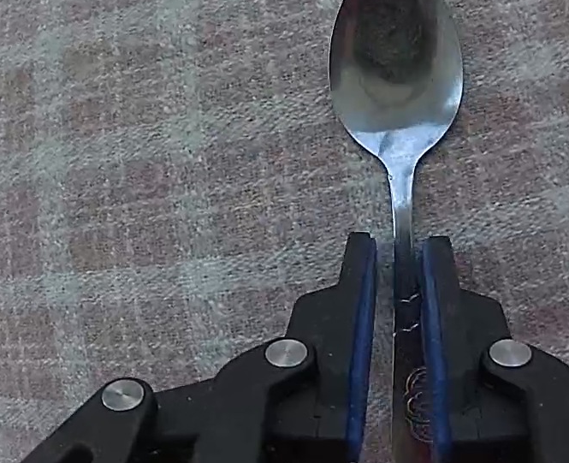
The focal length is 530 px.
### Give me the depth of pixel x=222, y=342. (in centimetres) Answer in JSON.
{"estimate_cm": 13.8}

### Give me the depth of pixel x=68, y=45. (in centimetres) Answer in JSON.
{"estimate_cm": 15.5}

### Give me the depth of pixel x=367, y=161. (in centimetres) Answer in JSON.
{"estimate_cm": 13.0}

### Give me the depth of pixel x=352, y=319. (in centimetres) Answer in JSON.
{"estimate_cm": 9.4}

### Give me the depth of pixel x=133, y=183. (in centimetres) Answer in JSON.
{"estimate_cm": 14.6}

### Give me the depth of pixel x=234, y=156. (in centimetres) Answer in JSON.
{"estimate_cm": 13.9}

